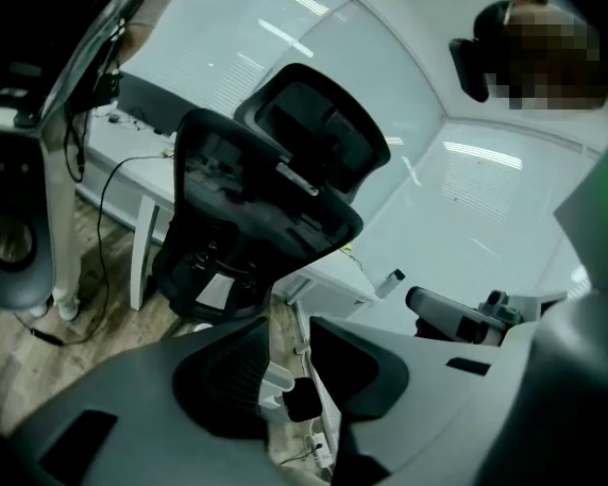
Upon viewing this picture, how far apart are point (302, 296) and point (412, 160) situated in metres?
1.618

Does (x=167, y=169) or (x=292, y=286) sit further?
(x=292, y=286)

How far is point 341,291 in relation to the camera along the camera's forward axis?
0.775 metres

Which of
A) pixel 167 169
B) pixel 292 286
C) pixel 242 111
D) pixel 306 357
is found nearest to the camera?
pixel 242 111

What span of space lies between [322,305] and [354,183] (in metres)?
1.176

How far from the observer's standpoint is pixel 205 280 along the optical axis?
44.4cm

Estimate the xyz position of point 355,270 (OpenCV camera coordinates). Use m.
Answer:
(0.341, 0.184, 1.034)

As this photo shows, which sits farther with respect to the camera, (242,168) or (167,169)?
(167,169)

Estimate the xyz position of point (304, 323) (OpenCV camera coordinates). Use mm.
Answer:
(9, 730, 1366)

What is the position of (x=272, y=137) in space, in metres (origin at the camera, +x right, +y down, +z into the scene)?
(-0.058, -0.199, 0.266)

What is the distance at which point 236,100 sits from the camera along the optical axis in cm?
66.9

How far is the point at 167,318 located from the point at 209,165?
91.0cm

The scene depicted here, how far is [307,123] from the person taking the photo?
0.235m

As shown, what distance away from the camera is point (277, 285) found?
1.477m

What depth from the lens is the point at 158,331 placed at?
0.596 metres

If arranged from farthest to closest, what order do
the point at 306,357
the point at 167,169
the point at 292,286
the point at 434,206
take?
1. the point at 292,286
2. the point at 306,357
3. the point at 434,206
4. the point at 167,169

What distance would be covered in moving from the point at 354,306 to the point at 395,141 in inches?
49.30

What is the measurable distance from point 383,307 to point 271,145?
107.2cm

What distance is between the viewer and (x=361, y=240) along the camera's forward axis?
1340mm

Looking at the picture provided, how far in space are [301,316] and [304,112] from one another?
151.3 cm

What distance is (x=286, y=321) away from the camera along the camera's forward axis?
4.315 ft

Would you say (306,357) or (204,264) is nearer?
(204,264)

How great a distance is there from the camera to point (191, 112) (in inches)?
8.45
